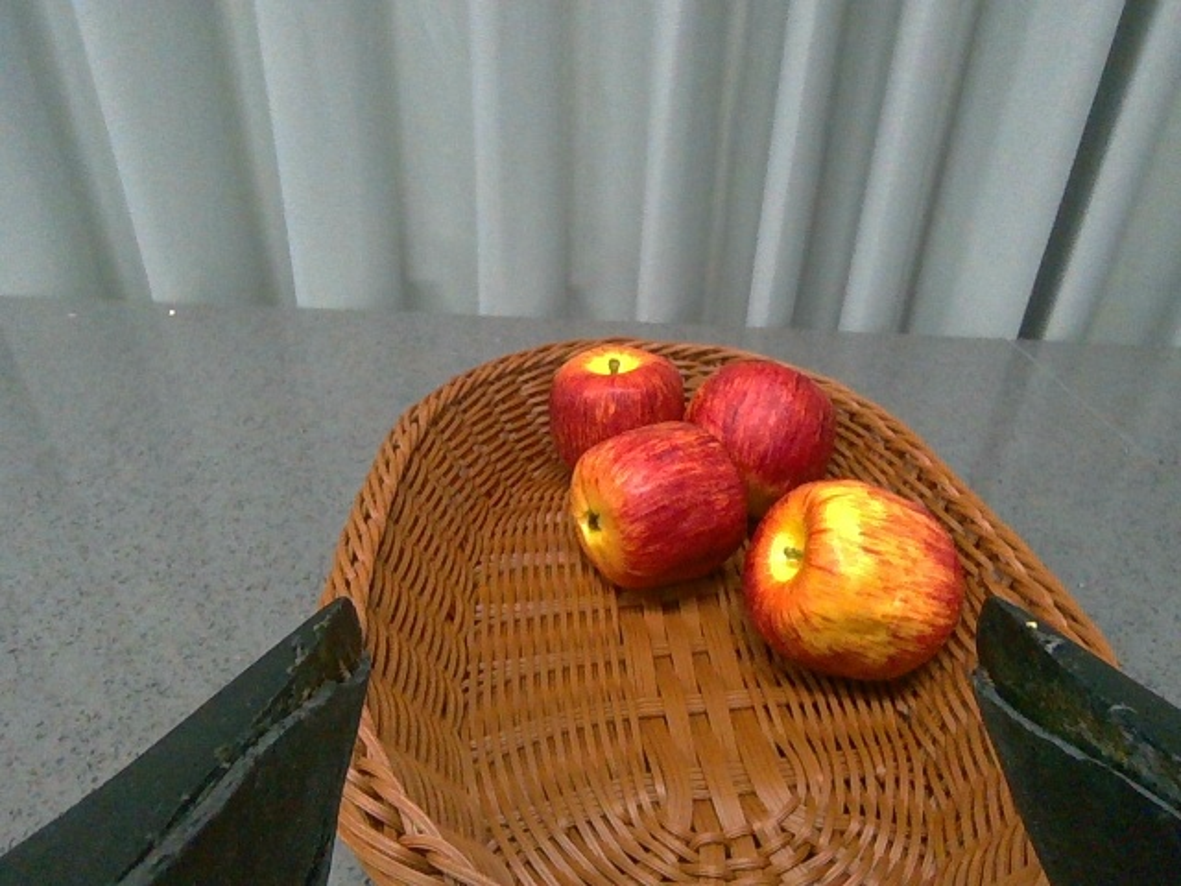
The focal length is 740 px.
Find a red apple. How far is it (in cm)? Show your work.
Position in the image: (851, 571)
Edges: (749, 546), (959, 616)
Apparent size = √((959 − 749)² + (616 − 546)²) = 221 px
Physical size ≈ 7.3 cm
Depth = focal length × physical size / apparent size = 740 × 7.3 / 221 = 24.4 cm
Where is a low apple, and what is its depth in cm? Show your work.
Position in the image: (613, 388)
Edges: (550, 420), (675, 365)
Apparent size = √((675 − 550)² + (420 − 365)²) = 137 px
Physical size ≈ 6.6 cm
Depth = focal length × physical size / apparent size = 740 × 6.6 / 137 = 35.6 cm
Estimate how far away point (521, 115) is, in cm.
57.0
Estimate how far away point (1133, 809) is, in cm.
7.4
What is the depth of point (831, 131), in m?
0.589
